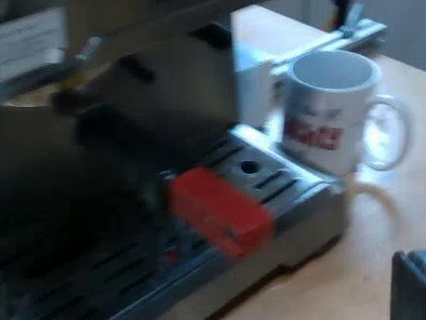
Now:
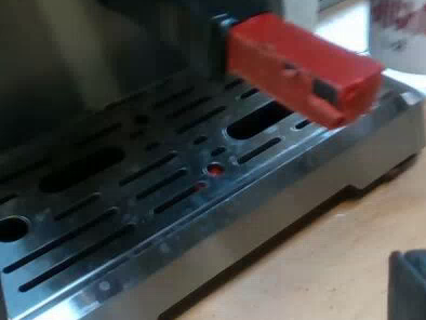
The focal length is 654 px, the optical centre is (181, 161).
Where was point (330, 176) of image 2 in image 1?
[263, 259]
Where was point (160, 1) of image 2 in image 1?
[121, 156]
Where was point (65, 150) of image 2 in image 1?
[44, 239]
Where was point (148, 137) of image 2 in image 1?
[114, 227]
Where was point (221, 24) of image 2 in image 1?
[164, 178]
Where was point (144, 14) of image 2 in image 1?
[109, 162]
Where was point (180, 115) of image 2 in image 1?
[141, 206]
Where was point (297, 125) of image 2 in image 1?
hidden
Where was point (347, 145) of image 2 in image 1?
[277, 233]
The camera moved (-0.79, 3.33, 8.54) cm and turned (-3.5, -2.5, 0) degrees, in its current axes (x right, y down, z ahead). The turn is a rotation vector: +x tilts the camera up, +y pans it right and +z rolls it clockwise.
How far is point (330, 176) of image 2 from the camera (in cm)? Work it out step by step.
In image 1: (263, 259)
Lens distortion: small
Corrected for the turn = (263, 259) rotated by (3.5, 2.5, 0) degrees = (291, 219)
Shift in y = 219 - 176 = 43 px
Pixels from centre = 219 - 161 = 58 px
Depth = (focal length * move down - pixels from centre * move ahead) / shift = (654 * 3.33 - 58 * 8.54) / 43 = (2177.82 - 495.32) / 43 = 1682.5 / 43 = 39.1 cm
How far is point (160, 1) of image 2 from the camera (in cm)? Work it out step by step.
In image 1: (121, 156)
Lens distortion: small
Corrected for the turn = (121, 156) rotated by (3.5, 2.5, 0) degrees = (150, 116)
Shift in y = 116 - 1 = 115 px
Pixels from centre = 116 - 161 = -45 px
Depth = (focal length * move down - pixels from centre * move ahead) / shift = (654 * 3.33 - (-45) * 8.54) / 115 = (2177.82 - (-384.3)) / 115 = 2562.12 / 115 = 22.3 cm
